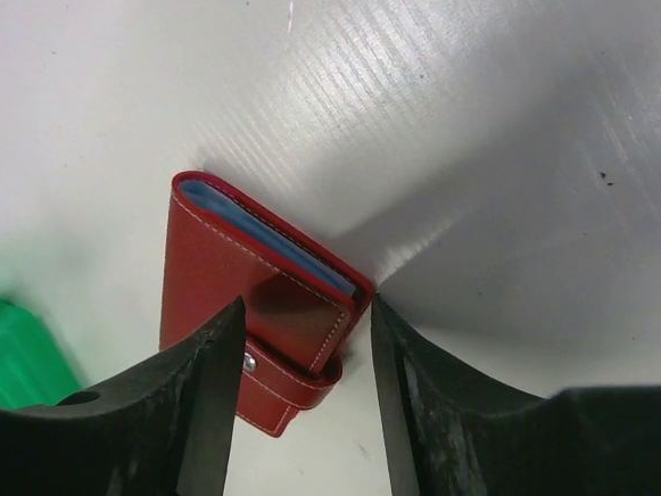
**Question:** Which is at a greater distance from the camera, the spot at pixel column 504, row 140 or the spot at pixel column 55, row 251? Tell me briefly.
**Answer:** I'd go with the spot at pixel column 55, row 251.

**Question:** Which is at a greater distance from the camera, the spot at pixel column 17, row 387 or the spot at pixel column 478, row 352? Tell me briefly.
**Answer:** I'd go with the spot at pixel column 17, row 387.

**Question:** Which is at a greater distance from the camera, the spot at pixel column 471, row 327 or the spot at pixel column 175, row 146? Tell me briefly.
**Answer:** I'd go with the spot at pixel column 175, row 146.

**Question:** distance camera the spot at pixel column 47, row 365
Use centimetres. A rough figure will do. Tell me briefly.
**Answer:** Around 33 centimeters.

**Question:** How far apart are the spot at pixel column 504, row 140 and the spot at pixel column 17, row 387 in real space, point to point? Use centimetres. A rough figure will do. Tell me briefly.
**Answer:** Roughly 36 centimeters in a straight line.

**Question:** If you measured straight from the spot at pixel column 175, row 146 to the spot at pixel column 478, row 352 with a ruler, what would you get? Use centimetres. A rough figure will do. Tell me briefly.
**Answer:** That's roughly 12 centimeters.

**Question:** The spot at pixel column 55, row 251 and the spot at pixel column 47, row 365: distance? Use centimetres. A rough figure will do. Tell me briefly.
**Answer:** I'd say 13 centimeters.

